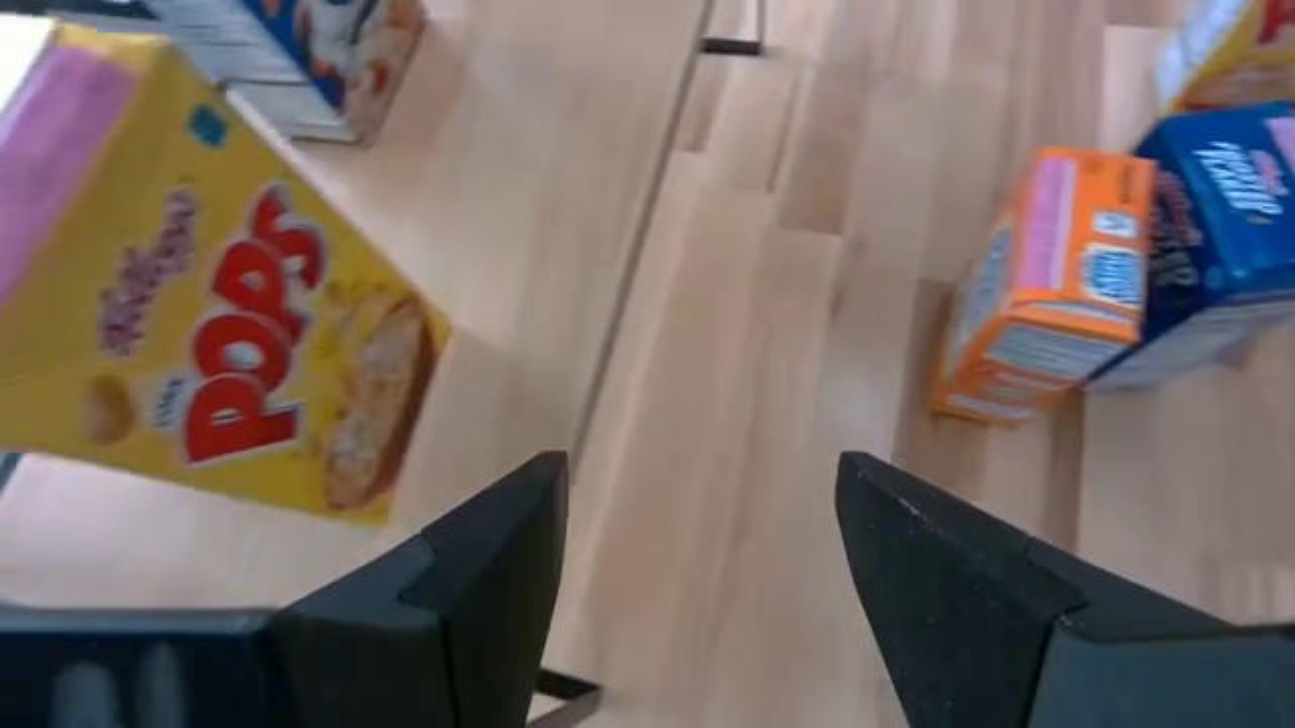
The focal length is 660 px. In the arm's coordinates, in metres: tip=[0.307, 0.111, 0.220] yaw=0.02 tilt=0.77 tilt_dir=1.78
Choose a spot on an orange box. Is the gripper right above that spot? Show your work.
Orange box: at (1045, 314)
Spot straight below the gripper: (757, 592)
Offset right in the picture ≈ 0.106 m
Offset up in the picture ≈ 0.079 m
Picture right, in the arm's axes = (cos(yaw), sin(yaw)) = (cos(0.02), sin(0.02)) = (1.000, 0.020)
Picture up, in the arm's axes = (-sin(yaw), cos(yaw)) = (-0.020, 1.000)
Move = offset right × picture right + offset up × picture up = 0.106 × (1.000, 0.020) + 0.079 × (-0.020, 1.000) = (0.104, 0.081) m
New position = tip + move = (0.307, 0.111) + (0.104, 0.081) = (0.411, 0.192) m
Distance to move = √(0.104² + 0.081²) = 0.132 m
Lined up (within 0.02 m)? 0.132 ≥ 0.02, so no
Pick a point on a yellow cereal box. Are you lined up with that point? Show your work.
Yellow cereal box: at (223, 336)
Spot straight below the gripper: (757, 592)
Offset right in the picture ≈ -0.100 m
Offset up in the picture ≈ 0.034 m
Picture right, in the arm's axes = (cos(yaw), sin(yaw)) = (cos(0.02), sin(0.02)) = (1.000, 0.020)
Picture up, in the arm's axes = (-sin(yaw), cos(yaw)) = (-0.020, 1.000)
Move = offset right × picture right + offset up × picture up = -0.100 × (1.000, 0.020) + 0.034 × (-0.020, 1.000) = (-0.101, 0.032) m
New position = tip + move = (0.307, 0.111) + (-0.101, 0.032) = (0.206, 0.143) m
Distance to move = √((-0.101)² + 0.032²) = 0.106 m
Lined up (within 0.02 m)? 0.106 ≥ 0.02, so no
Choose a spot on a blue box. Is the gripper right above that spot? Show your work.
Blue box: at (1221, 271)
Spot straight below the gripper: (757, 592)
Offset right in the picture ≈ 0.167 m
Offset up in the picture ≈ 0.094 m
Picture right, in the arm's axes = (cos(yaw), sin(yaw)) = (cos(0.02), sin(0.02)) = (1.000, 0.020)
Picture up, in the arm's axes = (-sin(yaw), cos(yaw)) = (-0.020, 1.000)
Move = offset right × picture right + offset up × picture up = 0.167 × (1.000, 0.020) + 0.094 × (-0.020, 1.000) = (0.165, 0.097) m
New position = tip + move = (0.307, 0.111) + (0.165, 0.097) = (0.472, 0.208) m
Distance to move = √(0.165² + 0.097²) = 0.191 m
Lined up (within 0.02 m)? 0.191 ≥ 0.02, so no
